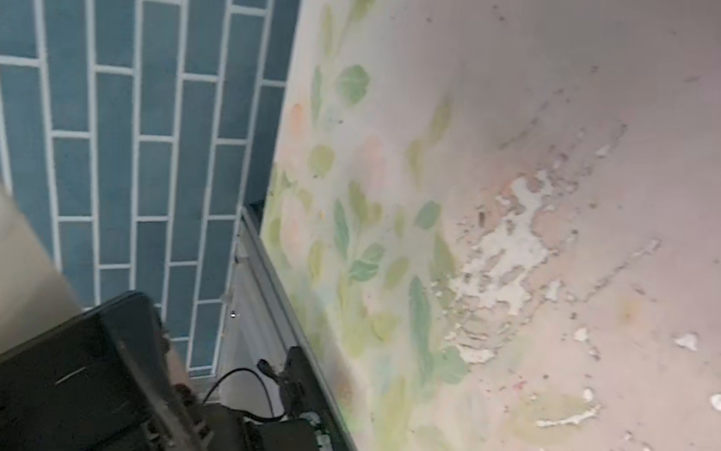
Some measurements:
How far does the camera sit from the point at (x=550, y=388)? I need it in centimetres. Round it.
28

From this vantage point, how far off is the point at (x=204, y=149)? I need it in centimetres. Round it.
63

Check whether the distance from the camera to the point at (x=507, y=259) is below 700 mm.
Yes

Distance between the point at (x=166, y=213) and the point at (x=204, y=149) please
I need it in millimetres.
82

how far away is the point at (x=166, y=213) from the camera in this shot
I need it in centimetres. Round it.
64

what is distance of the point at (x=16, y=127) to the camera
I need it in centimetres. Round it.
53

